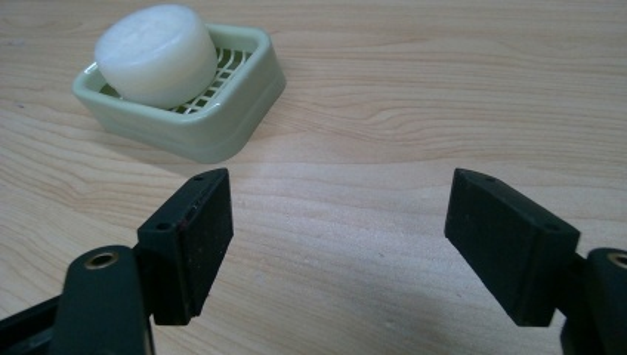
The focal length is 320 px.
(1) dish visible? Yes or no?
Solution: Yes
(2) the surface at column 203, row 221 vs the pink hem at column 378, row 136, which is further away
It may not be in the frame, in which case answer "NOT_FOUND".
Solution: NOT_FOUND
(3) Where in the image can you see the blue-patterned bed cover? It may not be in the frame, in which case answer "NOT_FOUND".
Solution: NOT_FOUND
